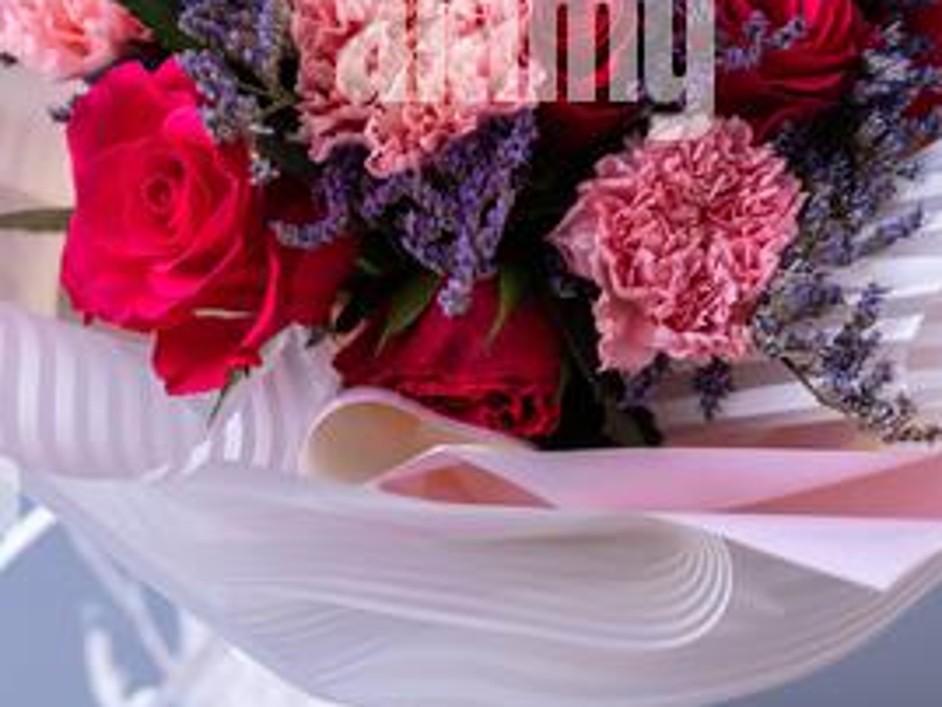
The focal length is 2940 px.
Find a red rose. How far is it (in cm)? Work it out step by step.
Position in the image: (180, 232)
Edges: (92, 89), (257, 362)
Size in the image = sqrt((257 - 92)^2 + (362 - 89)^2) = 319 px
Actual size ≈ 7.6 cm
Distance = focal length * actual size / size in the image = 2940 * 7.6 / 319 = 70.0 cm
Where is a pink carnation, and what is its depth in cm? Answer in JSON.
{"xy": [407, 19], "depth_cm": 68.4}
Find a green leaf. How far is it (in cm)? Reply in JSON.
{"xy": [138, 1], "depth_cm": 71.6}
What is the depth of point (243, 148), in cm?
69.8
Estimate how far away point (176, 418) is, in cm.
73.5
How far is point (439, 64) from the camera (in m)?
0.679
